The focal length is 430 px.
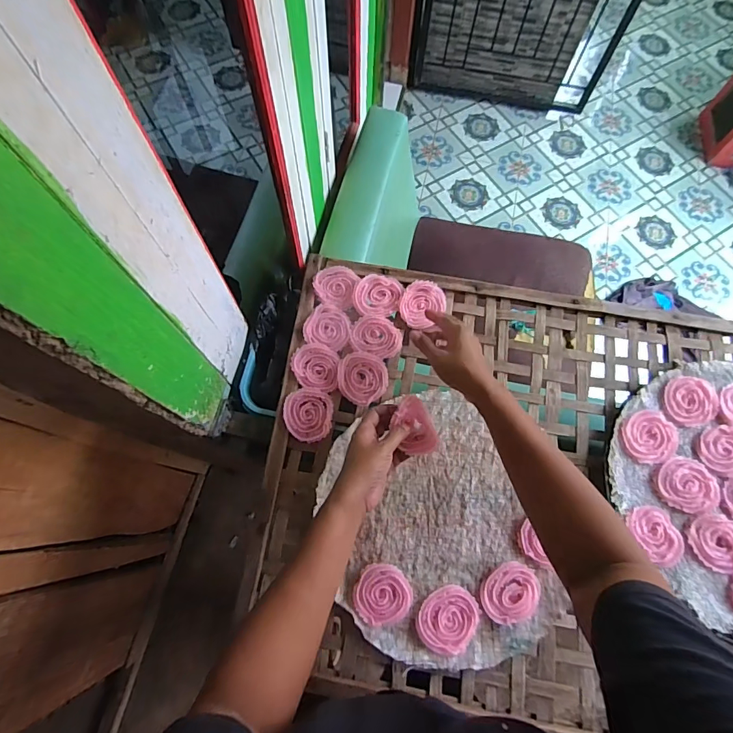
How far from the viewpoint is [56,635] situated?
0.838 m

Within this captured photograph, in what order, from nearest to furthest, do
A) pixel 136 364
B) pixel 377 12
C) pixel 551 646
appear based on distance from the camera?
pixel 136 364
pixel 551 646
pixel 377 12

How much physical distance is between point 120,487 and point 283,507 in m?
0.514

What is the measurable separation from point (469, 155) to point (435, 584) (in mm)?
2013

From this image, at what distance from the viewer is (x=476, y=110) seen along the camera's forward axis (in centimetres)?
220.5

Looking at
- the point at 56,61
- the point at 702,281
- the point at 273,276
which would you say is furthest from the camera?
the point at 702,281

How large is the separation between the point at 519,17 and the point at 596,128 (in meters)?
0.672

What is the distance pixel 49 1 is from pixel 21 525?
0.717 m

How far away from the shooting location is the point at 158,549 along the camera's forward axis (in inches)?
48.41

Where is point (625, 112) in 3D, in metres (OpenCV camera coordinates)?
(1.367, -1.337, 2.286)

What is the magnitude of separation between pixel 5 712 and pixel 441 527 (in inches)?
32.33

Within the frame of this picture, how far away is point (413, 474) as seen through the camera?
64.1cm

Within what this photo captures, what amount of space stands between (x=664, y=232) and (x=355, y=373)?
1.972m

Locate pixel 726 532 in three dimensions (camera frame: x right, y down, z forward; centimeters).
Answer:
(49.2, 22.8, 59.4)

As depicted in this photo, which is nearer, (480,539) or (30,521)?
(480,539)

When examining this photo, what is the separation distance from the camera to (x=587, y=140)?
2.159 m

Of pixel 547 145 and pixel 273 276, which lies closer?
pixel 273 276

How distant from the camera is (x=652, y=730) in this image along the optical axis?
0.821 ft

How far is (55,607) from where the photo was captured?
0.817 metres

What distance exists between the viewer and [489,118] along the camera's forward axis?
2.192m

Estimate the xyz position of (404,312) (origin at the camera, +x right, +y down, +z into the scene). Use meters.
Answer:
(0.062, -0.087, 0.701)

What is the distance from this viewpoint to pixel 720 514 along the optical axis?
609 millimetres

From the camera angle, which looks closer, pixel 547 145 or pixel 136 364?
pixel 136 364
